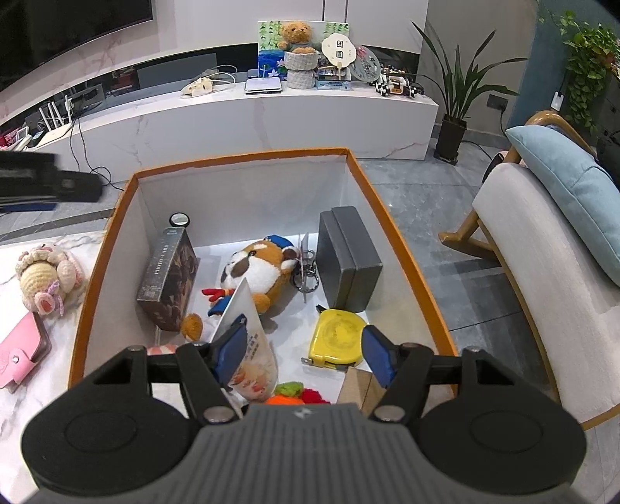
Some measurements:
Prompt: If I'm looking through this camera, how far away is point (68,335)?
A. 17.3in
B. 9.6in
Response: B

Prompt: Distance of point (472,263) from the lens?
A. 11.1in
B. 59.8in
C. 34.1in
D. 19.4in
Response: C

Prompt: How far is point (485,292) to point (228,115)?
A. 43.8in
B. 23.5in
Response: A

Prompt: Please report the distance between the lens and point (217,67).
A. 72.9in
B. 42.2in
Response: B

